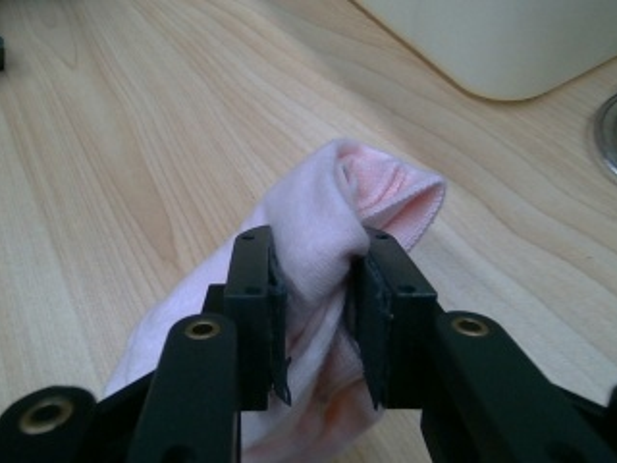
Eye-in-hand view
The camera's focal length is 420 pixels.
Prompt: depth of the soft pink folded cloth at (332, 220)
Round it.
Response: About 9 centimeters from the camera.

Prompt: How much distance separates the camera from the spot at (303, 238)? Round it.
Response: Approximately 9 centimeters.

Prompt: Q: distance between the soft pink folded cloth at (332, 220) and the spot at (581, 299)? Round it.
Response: Just about 10 centimeters.

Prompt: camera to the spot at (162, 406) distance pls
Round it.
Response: 5 centimeters, roughly.

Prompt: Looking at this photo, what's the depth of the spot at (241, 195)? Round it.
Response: Maybe 17 centimeters.

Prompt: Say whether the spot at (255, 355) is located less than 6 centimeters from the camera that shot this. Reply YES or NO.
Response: NO.

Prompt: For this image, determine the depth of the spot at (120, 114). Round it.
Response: Looks like 20 centimeters.

